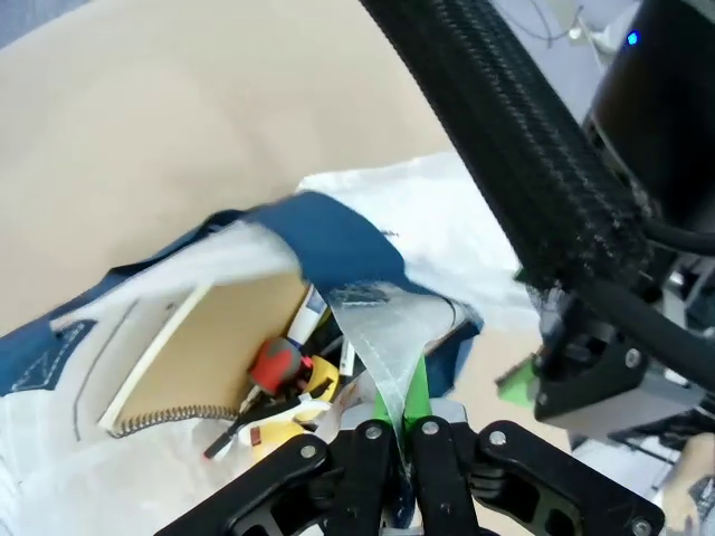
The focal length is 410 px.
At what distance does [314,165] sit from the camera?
0.390 m

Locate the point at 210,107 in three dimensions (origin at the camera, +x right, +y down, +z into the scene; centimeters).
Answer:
(-13.9, -17.1, 36.3)

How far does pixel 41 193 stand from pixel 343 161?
0.305m

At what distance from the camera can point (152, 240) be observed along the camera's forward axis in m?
0.339

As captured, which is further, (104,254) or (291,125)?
(291,125)

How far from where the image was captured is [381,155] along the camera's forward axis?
1.346ft

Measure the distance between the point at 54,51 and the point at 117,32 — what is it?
77 millimetres

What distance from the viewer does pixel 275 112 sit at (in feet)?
1.254

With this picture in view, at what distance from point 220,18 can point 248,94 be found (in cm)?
10.8

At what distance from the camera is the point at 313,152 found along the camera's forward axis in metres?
0.390

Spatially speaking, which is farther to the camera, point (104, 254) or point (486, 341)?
point (486, 341)

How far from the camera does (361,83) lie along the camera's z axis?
411mm

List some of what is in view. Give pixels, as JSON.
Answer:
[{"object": "spiral notebook", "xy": [212, 336]}]

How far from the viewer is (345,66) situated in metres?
0.408

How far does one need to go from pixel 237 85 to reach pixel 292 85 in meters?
0.057

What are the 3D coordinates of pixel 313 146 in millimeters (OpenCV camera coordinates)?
(-38, -133, 391)

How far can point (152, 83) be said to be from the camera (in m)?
0.345
